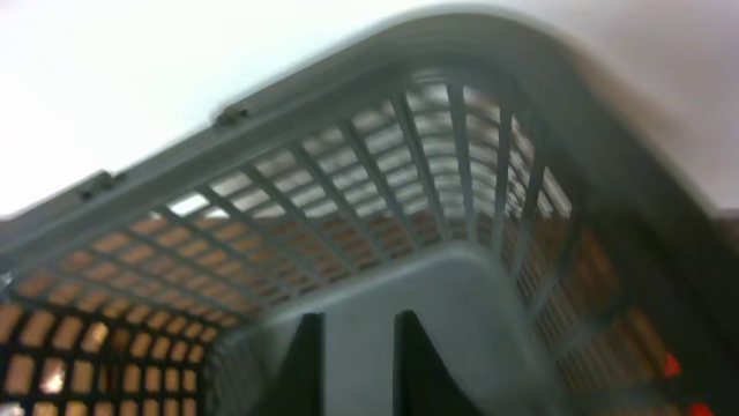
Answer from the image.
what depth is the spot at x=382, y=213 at ~13.0 in
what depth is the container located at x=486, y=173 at ~10.9 in
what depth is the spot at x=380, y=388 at ~14.4 in
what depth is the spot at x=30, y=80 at ~12.8 in
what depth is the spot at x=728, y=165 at ~12.2 in
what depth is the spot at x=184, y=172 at ~9.7 in
